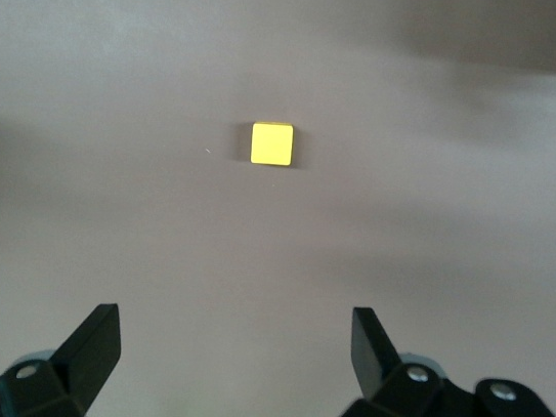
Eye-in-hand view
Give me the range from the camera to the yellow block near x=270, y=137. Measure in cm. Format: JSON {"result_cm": 49.2}
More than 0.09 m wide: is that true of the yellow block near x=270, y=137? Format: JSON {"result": false}
